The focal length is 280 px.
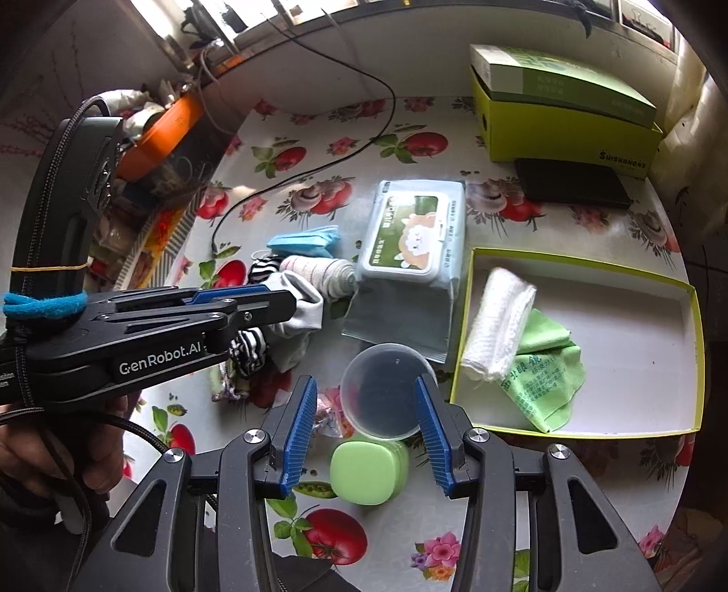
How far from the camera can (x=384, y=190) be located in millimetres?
261

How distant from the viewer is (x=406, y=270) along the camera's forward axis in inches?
8.26

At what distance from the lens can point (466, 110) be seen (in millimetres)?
368

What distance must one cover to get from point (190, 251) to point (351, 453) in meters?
0.43

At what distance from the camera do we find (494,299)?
21.7 centimetres

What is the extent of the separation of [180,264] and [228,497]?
537 millimetres

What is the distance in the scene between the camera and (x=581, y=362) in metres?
0.19

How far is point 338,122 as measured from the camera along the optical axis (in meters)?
0.45

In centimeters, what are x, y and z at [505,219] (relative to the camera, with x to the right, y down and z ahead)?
(15.9, -10.0, 27.3)

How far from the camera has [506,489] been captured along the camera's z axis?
5.3 centimetres

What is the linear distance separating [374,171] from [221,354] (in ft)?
1.14

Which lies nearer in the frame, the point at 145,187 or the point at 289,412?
the point at 289,412

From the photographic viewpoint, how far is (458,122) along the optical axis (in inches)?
14.18

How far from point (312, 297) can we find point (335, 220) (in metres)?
0.15

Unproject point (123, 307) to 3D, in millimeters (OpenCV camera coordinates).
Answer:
(-128, -1, 109)

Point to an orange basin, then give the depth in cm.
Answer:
(162, 135), 37.3 cm

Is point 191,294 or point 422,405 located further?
point 191,294

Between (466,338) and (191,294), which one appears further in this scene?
(466,338)
